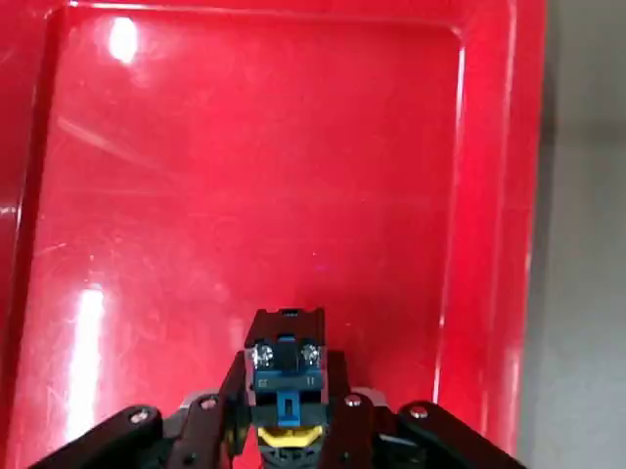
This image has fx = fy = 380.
Tell me the distance from the camera to the point at <412, 197>. Answer in cm. Digits only.
Answer: 18.4
Determine the distance from the red tray @ <117, 44> to the point at <25, 133>. Answer in cm. Digits only.
Answer: 6.5
Is the red tray @ <117, 44> in excess of 9 centimeters from the lens?
Answer: Yes.
Roughly how far is the point at <360, 131> from the point at <69, 337> in the actual scene, in cm? Digits only.
Answer: 17.8
For this image, determine the depth of the point at <173, 43>. Answer in cm. Digits only.
Answer: 19.3
